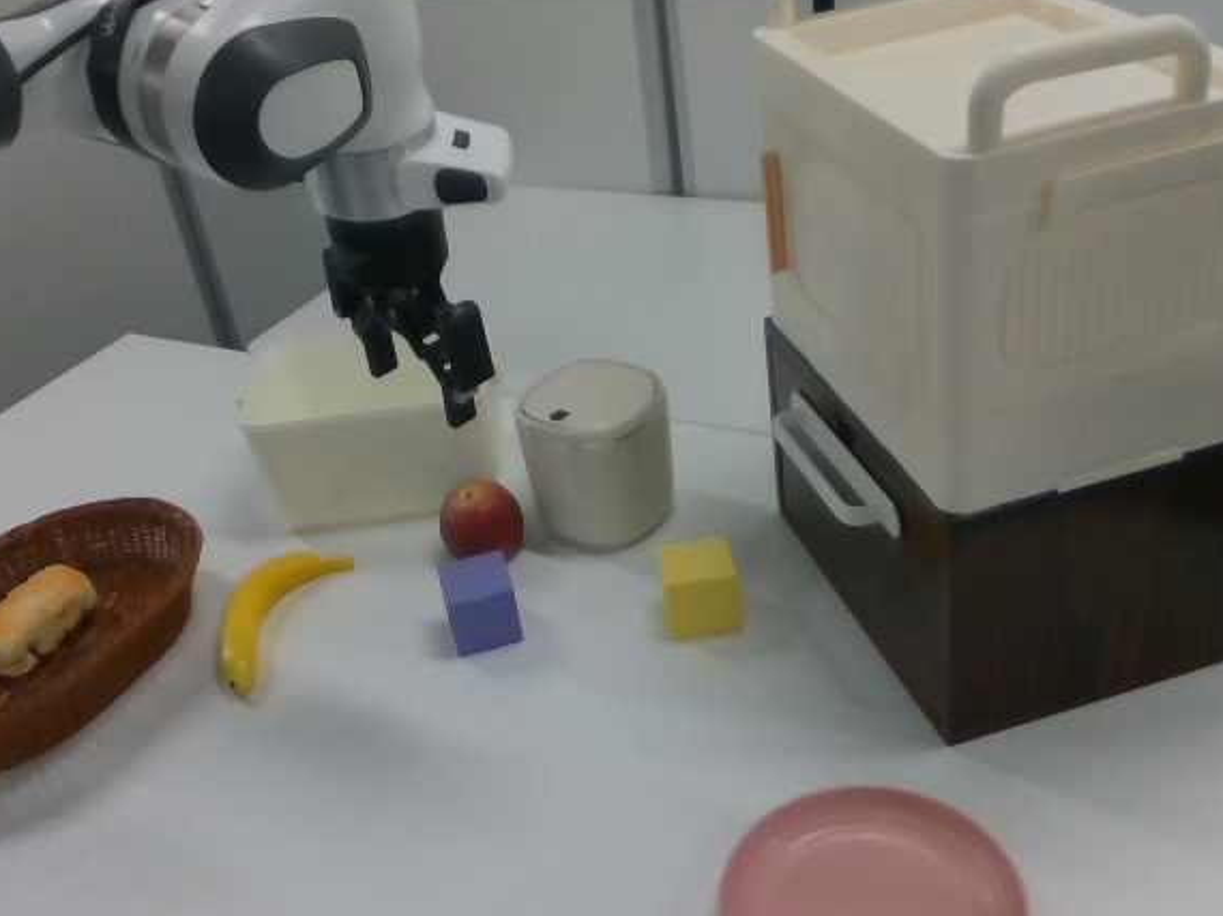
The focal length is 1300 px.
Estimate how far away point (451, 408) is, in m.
0.91
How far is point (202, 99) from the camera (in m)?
0.67
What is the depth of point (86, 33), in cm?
71.0
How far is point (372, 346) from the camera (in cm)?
95.4
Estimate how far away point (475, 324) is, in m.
0.86
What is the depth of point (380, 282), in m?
0.84
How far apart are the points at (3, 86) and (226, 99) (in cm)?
12.4
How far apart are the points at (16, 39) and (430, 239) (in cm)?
26.0
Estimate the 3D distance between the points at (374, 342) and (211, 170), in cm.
26.5
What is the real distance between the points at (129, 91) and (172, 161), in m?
0.04
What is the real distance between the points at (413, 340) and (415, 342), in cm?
0.2
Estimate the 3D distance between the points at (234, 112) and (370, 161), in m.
0.12
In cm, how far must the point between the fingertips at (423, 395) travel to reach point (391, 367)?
4.4
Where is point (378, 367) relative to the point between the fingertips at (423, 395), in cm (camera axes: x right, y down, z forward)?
-3.6, -2.2, 1.6
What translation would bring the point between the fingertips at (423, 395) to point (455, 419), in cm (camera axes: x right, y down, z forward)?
2.8, 1.9, -3.7
